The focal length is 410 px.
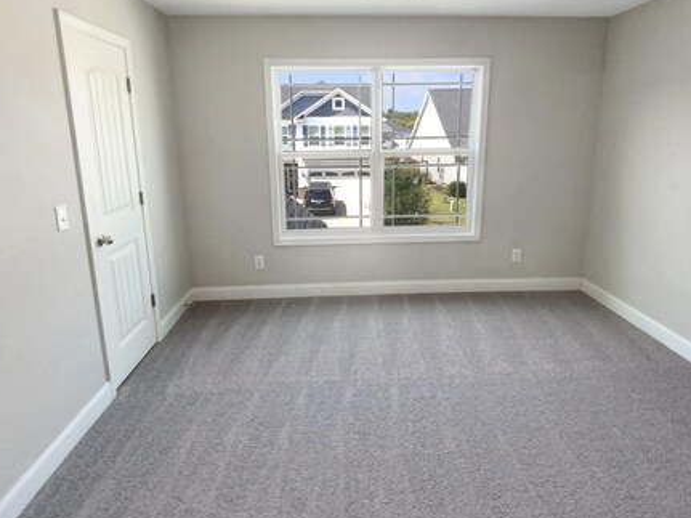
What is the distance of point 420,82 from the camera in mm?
3302

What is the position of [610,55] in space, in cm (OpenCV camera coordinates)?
(212, -164, 310)

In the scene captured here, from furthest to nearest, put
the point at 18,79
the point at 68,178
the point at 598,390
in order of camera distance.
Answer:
the point at 598,390, the point at 68,178, the point at 18,79

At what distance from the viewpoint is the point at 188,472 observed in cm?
195

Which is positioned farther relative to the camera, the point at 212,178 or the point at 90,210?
the point at 212,178

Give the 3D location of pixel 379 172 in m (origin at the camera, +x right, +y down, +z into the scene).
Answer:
(0.30, -0.77, 3.53)

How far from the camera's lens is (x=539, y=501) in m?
1.74

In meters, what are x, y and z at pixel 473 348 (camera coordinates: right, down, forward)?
(0.88, 0.59, 2.86)

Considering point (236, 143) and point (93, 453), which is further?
point (236, 143)

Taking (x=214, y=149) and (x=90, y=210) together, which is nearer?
(x=90, y=210)

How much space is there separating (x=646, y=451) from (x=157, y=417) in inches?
94.2

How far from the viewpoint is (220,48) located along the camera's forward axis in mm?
3099

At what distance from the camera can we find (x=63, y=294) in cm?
202

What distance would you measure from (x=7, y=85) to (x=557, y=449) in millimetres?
2822

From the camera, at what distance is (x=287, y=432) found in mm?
2172

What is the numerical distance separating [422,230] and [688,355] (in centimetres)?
203

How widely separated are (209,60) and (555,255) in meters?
3.36

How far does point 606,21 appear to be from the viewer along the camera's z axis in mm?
3074

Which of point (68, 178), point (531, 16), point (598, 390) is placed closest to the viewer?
point (68, 178)

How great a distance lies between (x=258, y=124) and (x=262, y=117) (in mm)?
58

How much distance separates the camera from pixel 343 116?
3.39 meters

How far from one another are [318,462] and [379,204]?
7.18ft

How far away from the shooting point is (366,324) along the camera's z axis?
10.6 feet
